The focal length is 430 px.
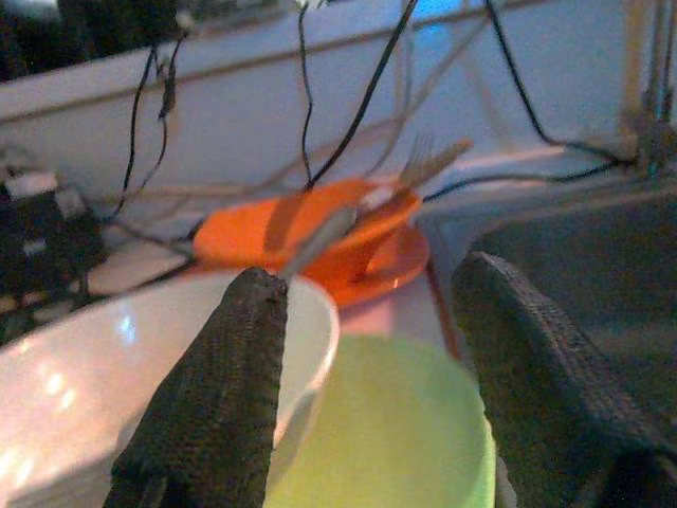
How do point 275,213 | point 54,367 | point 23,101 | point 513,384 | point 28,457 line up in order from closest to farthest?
1. point 513,384
2. point 28,457
3. point 54,367
4. point 275,213
5. point 23,101

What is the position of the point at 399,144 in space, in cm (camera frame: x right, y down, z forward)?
(6.6, -12.8, 50.3)

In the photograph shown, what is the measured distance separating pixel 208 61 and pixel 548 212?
0.405 meters

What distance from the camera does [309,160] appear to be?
51.1 cm

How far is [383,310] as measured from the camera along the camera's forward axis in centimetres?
31.3

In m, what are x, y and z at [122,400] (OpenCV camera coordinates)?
(-0.104, 0.069, 0.198)

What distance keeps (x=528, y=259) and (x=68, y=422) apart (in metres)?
0.409

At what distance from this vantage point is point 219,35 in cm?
46.7

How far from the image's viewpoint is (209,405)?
0.199 feet

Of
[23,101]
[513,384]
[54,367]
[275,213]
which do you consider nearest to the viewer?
[513,384]

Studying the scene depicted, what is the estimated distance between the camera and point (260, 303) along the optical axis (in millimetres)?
84

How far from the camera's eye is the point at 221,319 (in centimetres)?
7.7

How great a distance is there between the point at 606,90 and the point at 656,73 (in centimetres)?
4.7

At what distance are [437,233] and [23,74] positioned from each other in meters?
0.565

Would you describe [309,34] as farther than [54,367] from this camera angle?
Yes

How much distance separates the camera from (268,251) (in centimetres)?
40.7

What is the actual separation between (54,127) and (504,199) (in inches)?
22.31

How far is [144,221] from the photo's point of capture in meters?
0.569

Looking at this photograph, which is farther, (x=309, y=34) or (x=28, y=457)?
(x=309, y=34)

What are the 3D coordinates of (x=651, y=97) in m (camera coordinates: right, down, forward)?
(0.315, -0.159, 0.433)

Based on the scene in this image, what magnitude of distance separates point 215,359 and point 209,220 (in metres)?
0.348

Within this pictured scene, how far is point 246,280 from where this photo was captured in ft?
0.301

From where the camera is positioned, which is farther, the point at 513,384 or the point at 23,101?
the point at 23,101
